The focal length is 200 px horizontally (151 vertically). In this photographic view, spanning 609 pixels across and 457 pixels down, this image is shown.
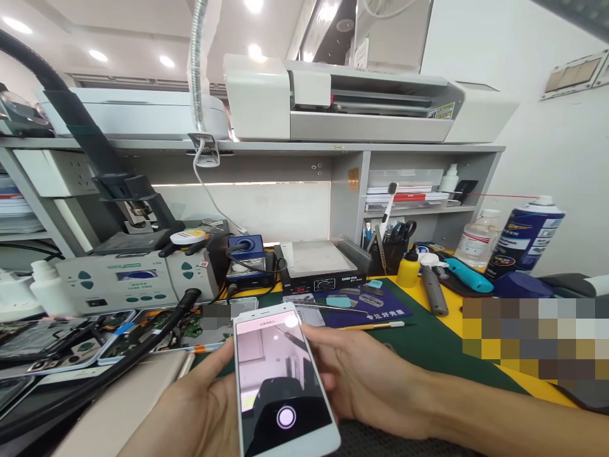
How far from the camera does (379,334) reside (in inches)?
11.07

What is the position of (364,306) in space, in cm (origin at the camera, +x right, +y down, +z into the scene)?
(10.0, 17.2, 33.7)

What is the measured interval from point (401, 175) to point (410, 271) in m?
0.257

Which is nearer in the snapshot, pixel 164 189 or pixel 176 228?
pixel 176 228

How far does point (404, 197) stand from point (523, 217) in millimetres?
201

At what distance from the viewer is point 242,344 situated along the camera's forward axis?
0.651ft

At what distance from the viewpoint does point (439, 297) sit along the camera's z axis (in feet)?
1.079

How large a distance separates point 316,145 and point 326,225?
12.76 inches

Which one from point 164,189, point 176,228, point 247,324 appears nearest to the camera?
point 247,324

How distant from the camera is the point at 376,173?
1.339 ft

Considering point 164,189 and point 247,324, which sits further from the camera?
point 164,189

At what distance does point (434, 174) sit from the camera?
0.433 meters

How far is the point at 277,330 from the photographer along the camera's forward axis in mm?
211

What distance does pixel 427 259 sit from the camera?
444mm

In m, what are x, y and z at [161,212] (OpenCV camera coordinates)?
(-0.242, -0.035, 0.352)

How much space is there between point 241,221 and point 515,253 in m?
0.608

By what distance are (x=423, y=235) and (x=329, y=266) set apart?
41.4cm

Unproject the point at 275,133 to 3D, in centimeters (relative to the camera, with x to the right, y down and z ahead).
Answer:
(-4.6, -20.0, 32.4)

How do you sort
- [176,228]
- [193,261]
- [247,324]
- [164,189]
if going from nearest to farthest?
[247,324] → [193,261] → [176,228] → [164,189]

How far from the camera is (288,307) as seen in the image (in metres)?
0.233

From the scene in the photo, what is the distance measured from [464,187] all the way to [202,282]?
2.088ft

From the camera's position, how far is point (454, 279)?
399 mm
